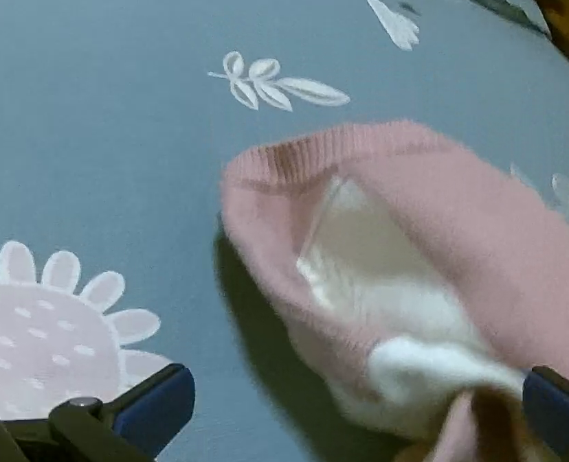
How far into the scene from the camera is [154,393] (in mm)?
124

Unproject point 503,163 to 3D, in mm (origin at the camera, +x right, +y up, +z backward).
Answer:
(224, 72, -496)

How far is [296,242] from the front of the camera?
22.2 cm

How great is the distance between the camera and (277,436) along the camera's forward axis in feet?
0.76

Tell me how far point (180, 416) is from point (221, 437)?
9.3 cm

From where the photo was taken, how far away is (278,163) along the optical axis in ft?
0.79

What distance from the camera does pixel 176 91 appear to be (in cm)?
37.2

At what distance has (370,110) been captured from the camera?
0.46 m

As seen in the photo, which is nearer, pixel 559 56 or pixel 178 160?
pixel 178 160

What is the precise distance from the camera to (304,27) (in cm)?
52.0

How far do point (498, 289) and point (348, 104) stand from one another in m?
0.30

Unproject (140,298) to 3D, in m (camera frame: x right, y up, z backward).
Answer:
(-0.074, -0.033, -0.254)

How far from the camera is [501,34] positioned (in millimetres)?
841

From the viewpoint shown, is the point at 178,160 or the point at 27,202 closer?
the point at 27,202

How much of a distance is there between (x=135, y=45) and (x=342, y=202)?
272mm

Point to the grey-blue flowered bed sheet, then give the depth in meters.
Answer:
(23,115), 0.302 meters

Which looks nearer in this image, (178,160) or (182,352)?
(182,352)

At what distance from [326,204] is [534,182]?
14.68 inches
